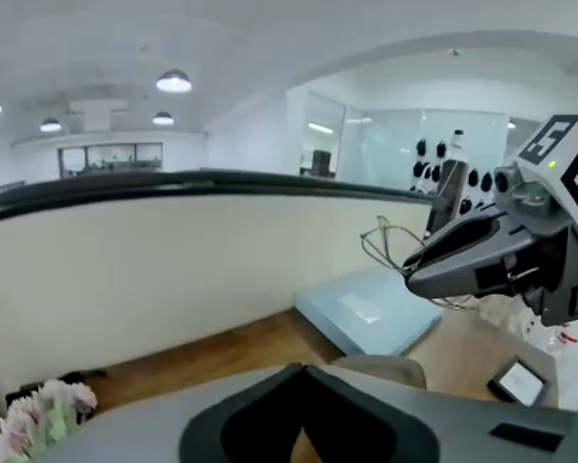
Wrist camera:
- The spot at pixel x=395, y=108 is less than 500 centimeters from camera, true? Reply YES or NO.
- YES.
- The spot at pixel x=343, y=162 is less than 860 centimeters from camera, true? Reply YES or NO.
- YES.
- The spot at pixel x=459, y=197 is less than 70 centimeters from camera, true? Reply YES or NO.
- NO.
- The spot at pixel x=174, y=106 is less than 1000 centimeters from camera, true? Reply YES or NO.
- YES.
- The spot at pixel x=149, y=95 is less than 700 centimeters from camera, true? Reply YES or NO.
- YES.
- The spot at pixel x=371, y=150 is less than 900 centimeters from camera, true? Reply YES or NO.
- YES.
